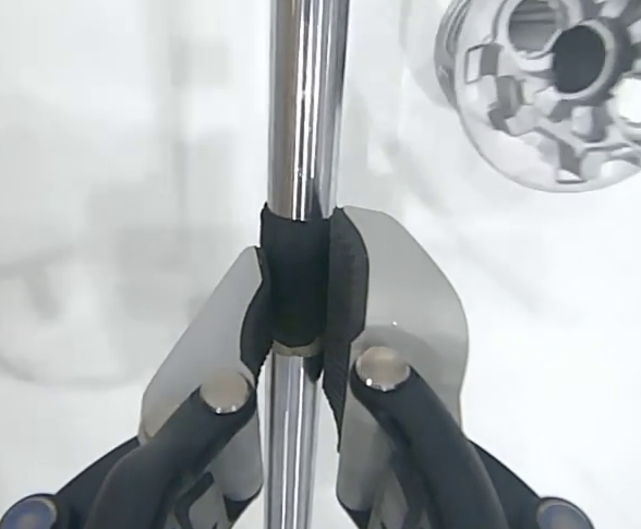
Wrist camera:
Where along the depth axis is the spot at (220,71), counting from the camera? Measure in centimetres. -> It's about 15.7 cm away.
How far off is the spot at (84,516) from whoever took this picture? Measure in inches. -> Its depth is about 2.9 in.
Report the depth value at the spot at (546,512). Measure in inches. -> 2.9 in, roughly.
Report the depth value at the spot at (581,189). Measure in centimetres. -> I'd say 11.4 cm.
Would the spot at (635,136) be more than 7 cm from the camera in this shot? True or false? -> true
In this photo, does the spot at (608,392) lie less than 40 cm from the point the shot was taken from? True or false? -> true
